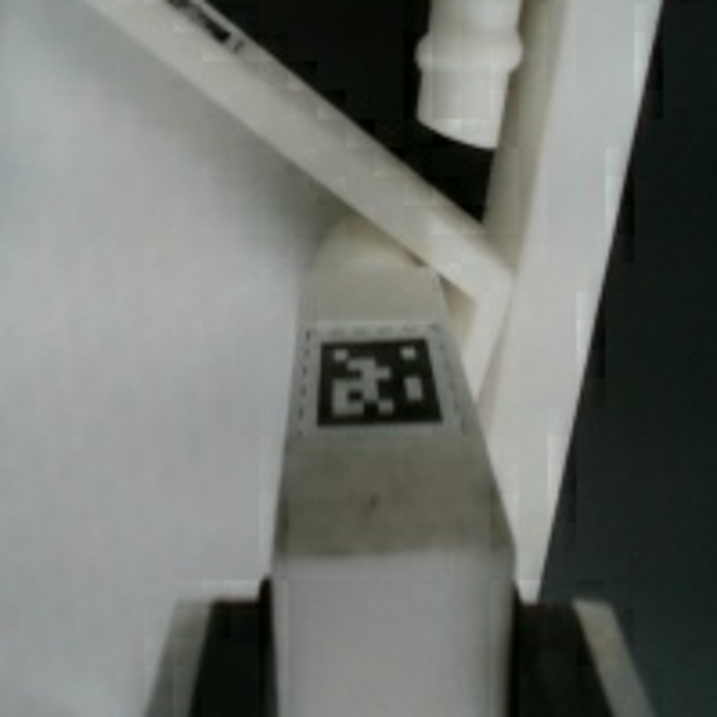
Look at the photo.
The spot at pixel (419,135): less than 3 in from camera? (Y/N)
N

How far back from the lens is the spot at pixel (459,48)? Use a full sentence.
The z-distance from the camera to the spot at pixel (459,48) is 5.0 in.

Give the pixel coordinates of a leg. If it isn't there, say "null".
(390,488)

